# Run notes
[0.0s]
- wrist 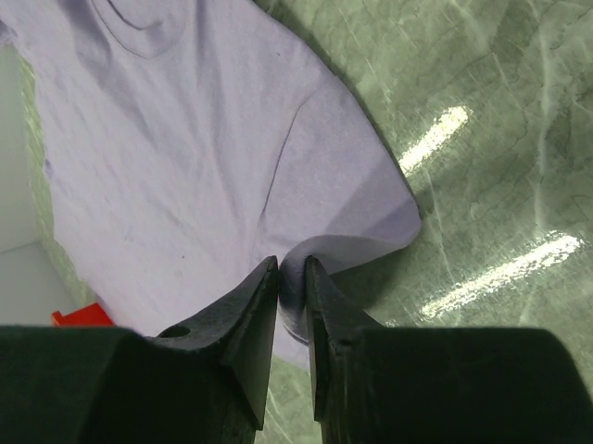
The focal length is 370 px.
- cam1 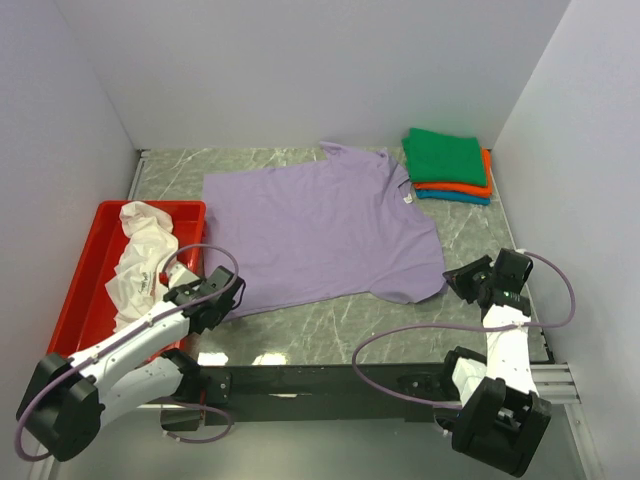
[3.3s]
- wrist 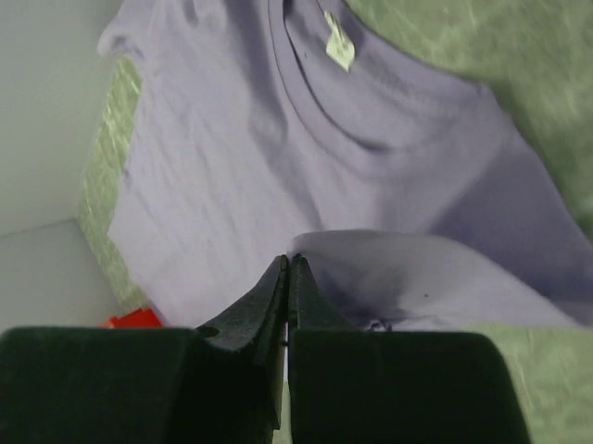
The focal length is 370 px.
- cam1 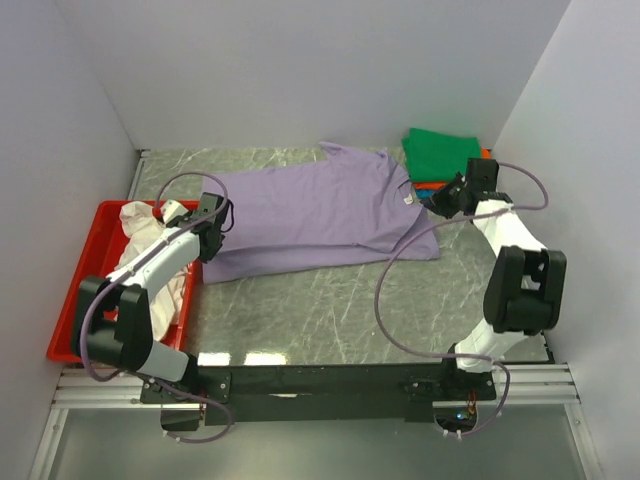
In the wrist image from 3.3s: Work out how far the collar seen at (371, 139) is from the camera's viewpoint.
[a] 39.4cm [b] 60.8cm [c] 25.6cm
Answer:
c
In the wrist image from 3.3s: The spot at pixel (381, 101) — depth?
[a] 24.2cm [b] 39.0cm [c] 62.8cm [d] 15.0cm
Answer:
a
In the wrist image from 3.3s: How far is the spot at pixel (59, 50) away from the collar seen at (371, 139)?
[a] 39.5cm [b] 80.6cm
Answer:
a
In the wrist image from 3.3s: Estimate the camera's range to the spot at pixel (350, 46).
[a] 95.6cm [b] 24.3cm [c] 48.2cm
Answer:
b
